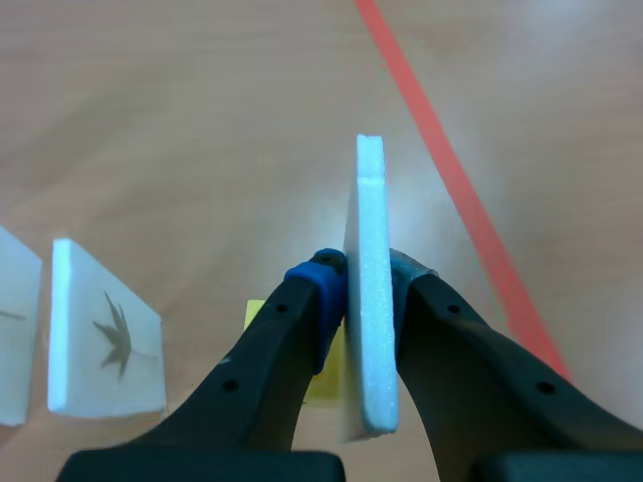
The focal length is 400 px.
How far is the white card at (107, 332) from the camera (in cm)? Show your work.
True size ≈ 5.6 cm
Edges: (107, 269), (107, 416)
Apparent size = 416 - 269 = 147 px
Depth = focal length · true size / apparent size = 400 · 5.6 / 147 = 15.2 cm
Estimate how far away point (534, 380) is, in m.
0.066
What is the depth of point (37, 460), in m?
0.182
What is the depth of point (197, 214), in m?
0.249
